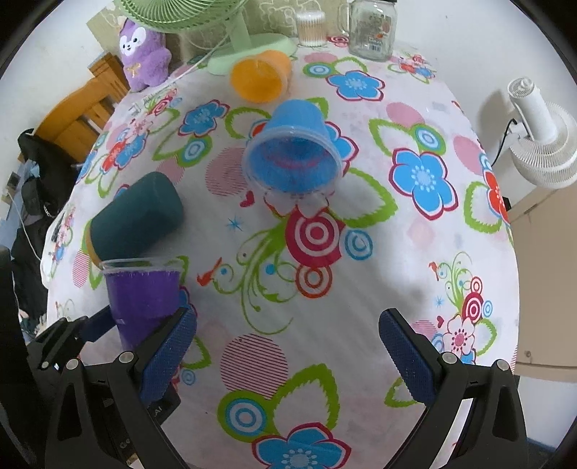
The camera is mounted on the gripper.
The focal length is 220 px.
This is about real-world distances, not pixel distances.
What's the straight distance from the spot at pixel [356, 82] over to the spot at pixel [392, 335]? Roughly is fine.
Answer: 32 cm
Please tell me whether the spot at pixel [208, 227] or the spot at pixel [196, 351] is farther from the camera.
Answer: The spot at pixel [208, 227]
The spot at pixel [208, 227] from the spot at pixel [117, 149], distance? Roughly is fine.
Answer: 29 cm
